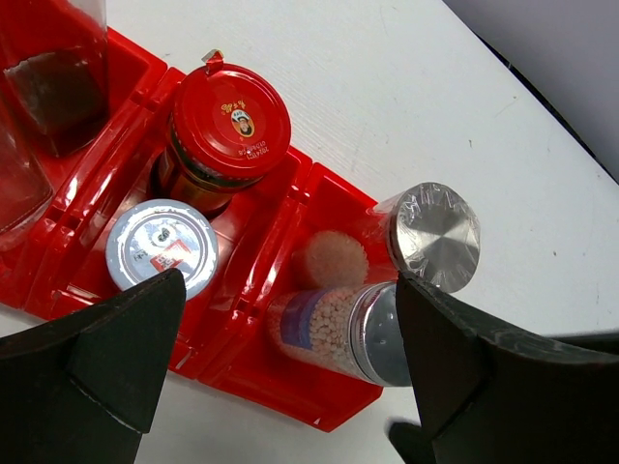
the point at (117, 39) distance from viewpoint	24.1 centimeters
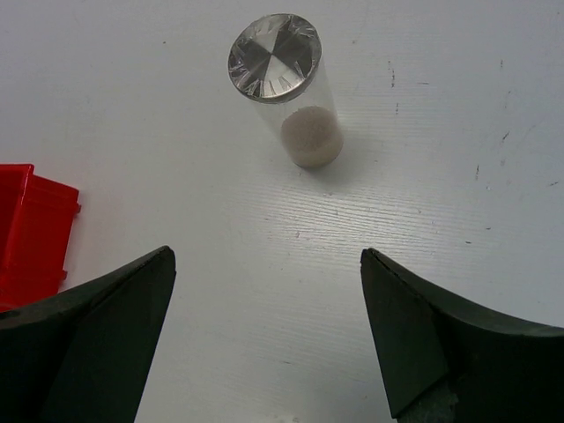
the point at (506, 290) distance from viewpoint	30.4 centimeters
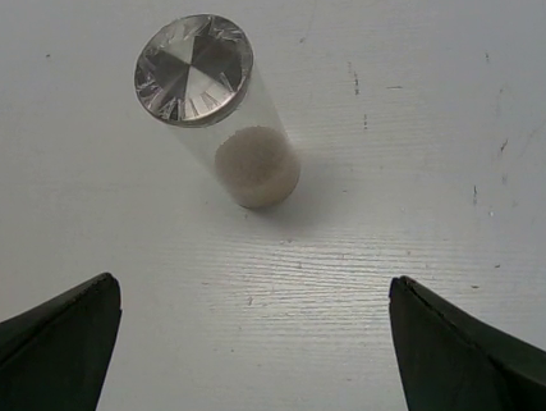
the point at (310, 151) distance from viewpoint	41.4 centimeters
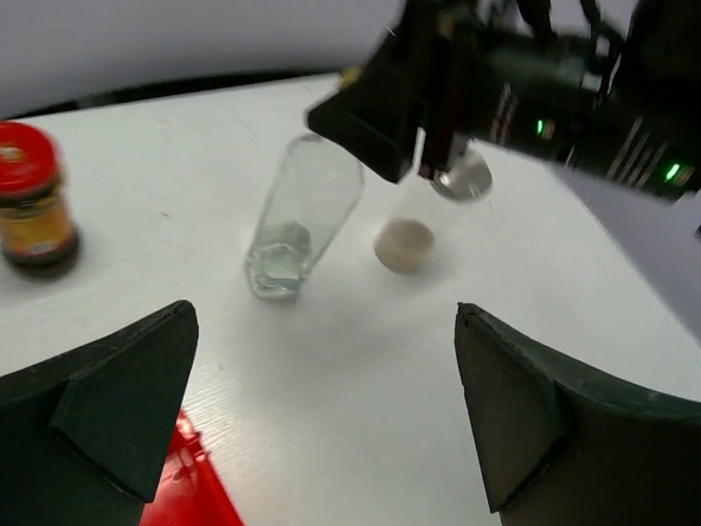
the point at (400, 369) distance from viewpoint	49.5 centimeters
